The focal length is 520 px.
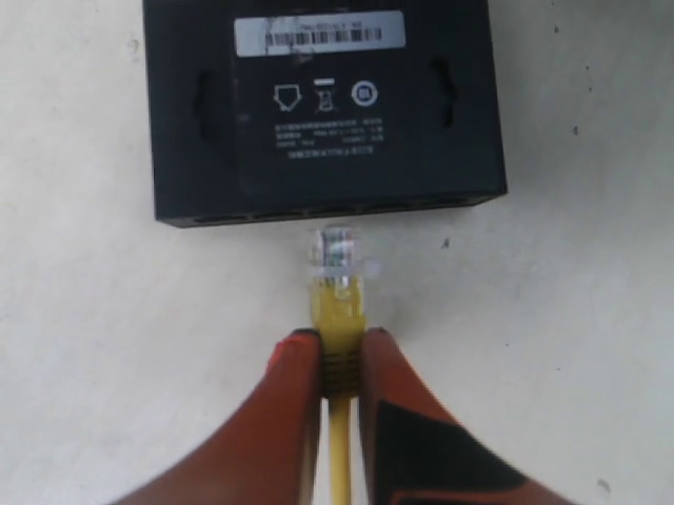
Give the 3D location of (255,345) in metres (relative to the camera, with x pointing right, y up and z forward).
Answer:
(-0.021, -0.031, 0.136)

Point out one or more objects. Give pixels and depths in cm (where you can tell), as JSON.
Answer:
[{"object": "clear plug", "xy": [335, 250]}, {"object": "black network box", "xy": [321, 105], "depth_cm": 11.5}]

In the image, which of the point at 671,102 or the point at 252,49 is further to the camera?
the point at 671,102

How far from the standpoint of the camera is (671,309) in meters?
0.143

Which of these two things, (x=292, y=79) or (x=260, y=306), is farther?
(x=260, y=306)

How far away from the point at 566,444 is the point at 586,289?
0.136ft

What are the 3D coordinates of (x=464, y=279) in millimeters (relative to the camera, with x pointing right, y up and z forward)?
(35, -14, 141)

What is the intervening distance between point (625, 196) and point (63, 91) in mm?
155

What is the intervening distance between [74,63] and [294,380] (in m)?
0.106

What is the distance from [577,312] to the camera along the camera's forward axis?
142mm

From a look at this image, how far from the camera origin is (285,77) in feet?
0.378

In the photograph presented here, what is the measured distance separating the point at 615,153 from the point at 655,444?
0.080m

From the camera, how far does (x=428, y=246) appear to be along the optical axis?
0.141 meters

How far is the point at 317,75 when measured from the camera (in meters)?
0.115

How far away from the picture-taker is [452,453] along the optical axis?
71 mm

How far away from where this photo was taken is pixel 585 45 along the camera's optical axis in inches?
5.81

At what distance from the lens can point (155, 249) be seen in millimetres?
137
